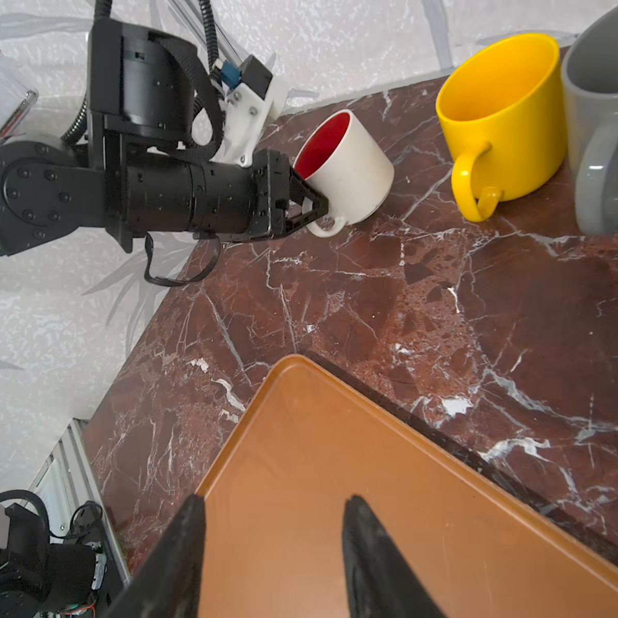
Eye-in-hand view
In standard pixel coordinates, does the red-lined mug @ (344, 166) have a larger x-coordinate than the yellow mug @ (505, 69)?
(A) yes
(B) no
B
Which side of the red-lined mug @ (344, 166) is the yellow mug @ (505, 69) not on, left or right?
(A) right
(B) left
B
